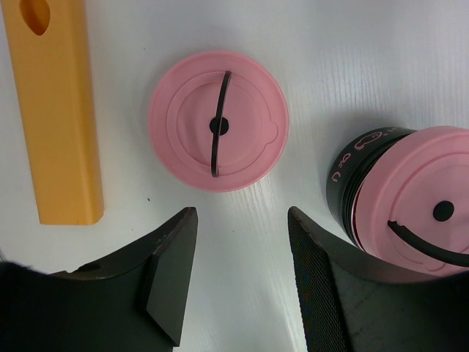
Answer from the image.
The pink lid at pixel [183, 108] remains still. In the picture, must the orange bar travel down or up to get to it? down
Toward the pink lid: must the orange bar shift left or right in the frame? right
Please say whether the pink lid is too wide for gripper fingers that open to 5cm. yes
